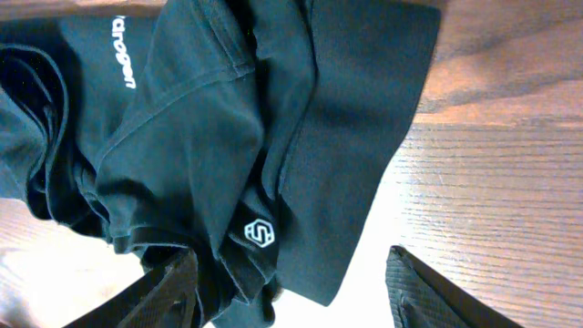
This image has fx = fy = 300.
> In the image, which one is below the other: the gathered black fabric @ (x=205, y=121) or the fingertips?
The fingertips.
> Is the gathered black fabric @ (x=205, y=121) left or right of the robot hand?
Left.
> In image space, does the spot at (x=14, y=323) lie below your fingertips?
Yes.
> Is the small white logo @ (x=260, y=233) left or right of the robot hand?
Left.
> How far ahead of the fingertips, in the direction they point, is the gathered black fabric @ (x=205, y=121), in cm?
10.7 cm.
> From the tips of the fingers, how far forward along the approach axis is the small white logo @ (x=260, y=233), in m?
0.073 m.
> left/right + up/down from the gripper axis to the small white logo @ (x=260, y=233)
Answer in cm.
Left 1.8 cm, down 4.2 cm.
